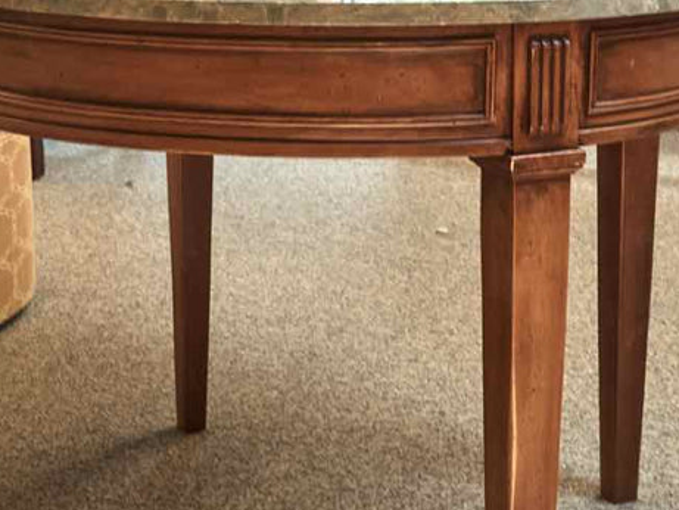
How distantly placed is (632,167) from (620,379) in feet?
0.97

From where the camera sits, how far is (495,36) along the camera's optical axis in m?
1.33

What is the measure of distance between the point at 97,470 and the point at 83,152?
217cm

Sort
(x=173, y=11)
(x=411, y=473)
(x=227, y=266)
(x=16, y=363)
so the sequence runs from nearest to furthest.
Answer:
1. (x=173, y=11)
2. (x=411, y=473)
3. (x=16, y=363)
4. (x=227, y=266)

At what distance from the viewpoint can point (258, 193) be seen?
386 cm

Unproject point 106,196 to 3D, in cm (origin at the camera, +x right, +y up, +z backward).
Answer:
(-57, 14, -380)

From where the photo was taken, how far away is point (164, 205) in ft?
12.2

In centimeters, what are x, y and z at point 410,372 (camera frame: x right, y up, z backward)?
(12, -20, -262)

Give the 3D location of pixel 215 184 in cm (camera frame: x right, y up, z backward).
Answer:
(-31, 18, -393)

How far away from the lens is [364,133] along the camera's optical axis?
4.36 feet

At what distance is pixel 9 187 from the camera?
2837mm

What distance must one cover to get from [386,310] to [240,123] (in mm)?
1626

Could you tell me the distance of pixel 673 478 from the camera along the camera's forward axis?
2203 millimetres

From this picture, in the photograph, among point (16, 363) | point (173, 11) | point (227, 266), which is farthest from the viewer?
point (227, 266)

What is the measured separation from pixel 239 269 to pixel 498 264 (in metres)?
1.83

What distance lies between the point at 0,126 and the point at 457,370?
131cm

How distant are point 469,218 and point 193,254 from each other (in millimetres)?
1463

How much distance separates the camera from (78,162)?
4159mm

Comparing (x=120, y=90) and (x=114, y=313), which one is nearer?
(x=120, y=90)

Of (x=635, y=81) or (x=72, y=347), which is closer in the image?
(x=635, y=81)

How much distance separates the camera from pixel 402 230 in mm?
3506

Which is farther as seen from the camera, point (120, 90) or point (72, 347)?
point (72, 347)

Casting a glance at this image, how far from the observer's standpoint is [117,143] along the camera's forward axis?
138cm
